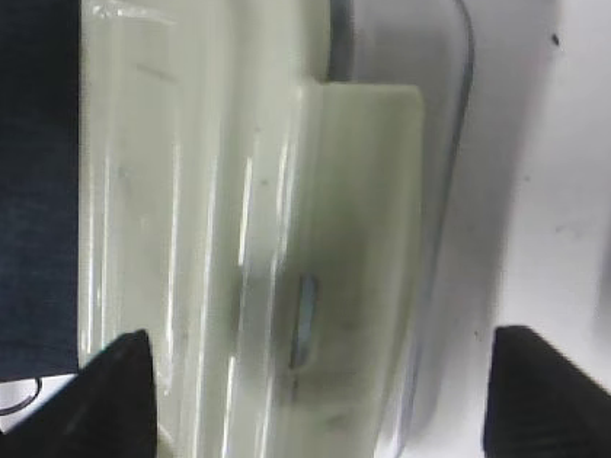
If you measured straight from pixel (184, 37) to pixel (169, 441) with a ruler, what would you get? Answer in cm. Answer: About 9.0cm
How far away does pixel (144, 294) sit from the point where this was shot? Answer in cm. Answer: About 17.3cm
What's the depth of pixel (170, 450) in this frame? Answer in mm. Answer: About 165mm
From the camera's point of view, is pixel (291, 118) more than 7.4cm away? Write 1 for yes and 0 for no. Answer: 1
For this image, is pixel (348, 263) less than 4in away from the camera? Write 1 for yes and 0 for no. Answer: 0
